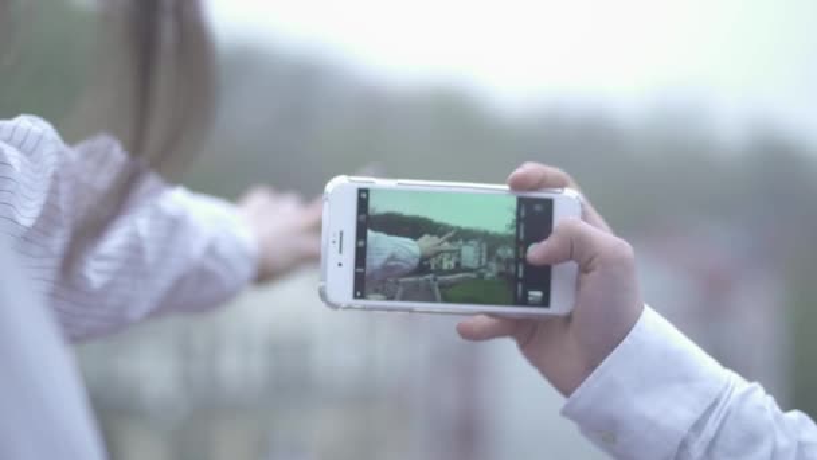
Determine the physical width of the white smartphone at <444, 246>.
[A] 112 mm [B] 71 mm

B

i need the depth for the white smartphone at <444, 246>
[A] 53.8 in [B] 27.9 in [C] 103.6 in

B

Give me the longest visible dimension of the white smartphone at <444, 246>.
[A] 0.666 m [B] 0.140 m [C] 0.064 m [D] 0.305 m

B

